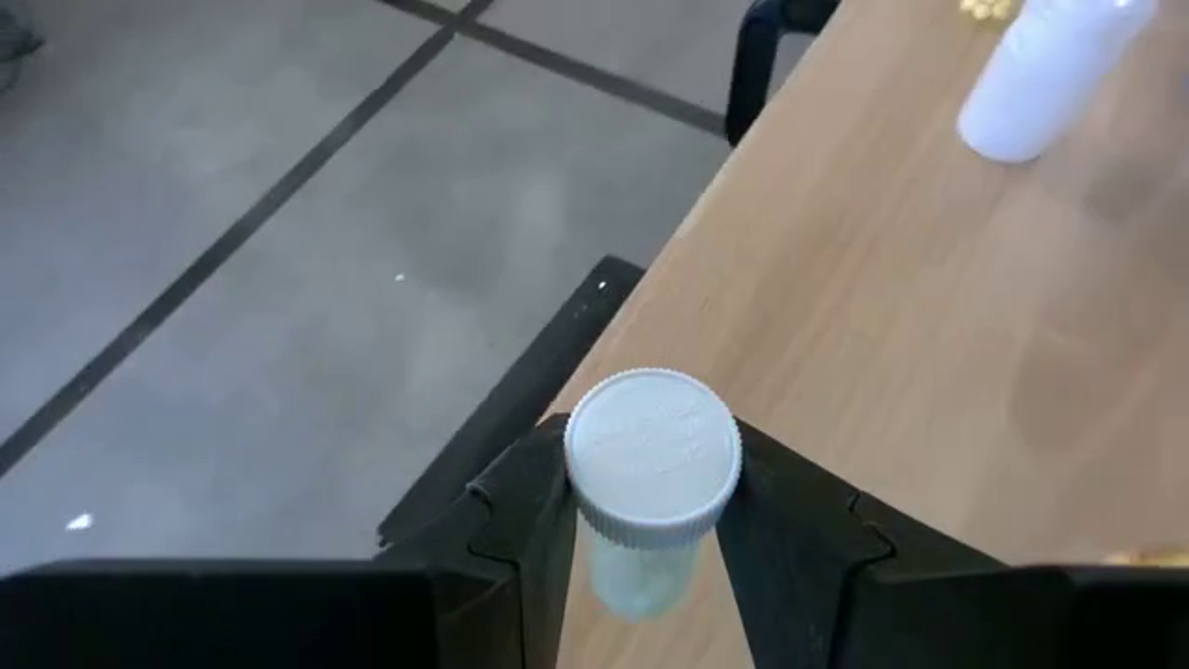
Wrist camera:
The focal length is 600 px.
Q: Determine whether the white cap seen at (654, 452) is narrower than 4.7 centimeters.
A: Yep.
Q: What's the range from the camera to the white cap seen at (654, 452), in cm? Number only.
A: 8.8
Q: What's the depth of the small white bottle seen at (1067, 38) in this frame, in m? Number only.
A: 0.180
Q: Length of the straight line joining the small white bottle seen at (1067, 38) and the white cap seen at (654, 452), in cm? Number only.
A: 19.5
